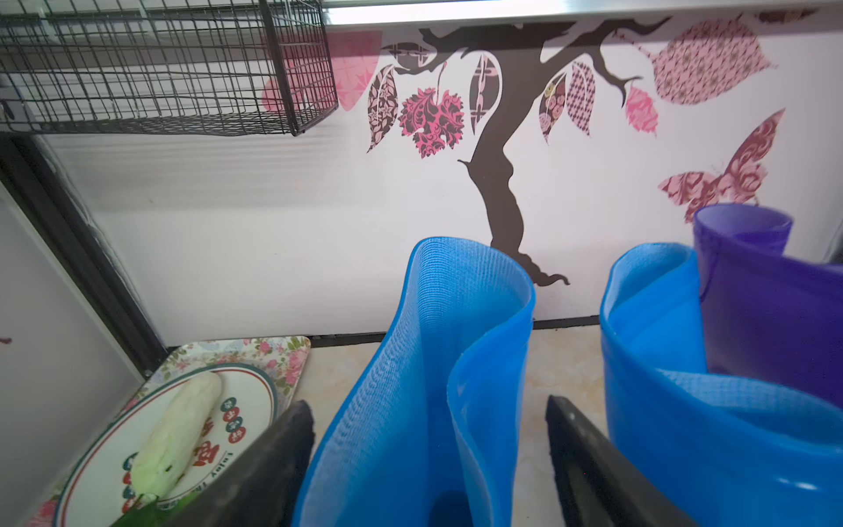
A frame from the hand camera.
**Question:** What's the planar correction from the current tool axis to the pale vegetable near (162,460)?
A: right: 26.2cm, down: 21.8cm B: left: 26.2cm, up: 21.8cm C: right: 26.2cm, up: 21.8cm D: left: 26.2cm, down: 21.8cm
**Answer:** D

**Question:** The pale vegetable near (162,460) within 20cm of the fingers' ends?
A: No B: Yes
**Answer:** A

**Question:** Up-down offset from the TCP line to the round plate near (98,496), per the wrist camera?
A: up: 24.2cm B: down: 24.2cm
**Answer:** B

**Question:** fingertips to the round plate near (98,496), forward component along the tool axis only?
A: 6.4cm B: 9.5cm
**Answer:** B

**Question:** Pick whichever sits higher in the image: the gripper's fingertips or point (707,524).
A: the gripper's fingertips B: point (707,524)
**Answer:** A

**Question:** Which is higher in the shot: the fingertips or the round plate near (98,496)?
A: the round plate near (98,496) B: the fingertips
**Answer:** B

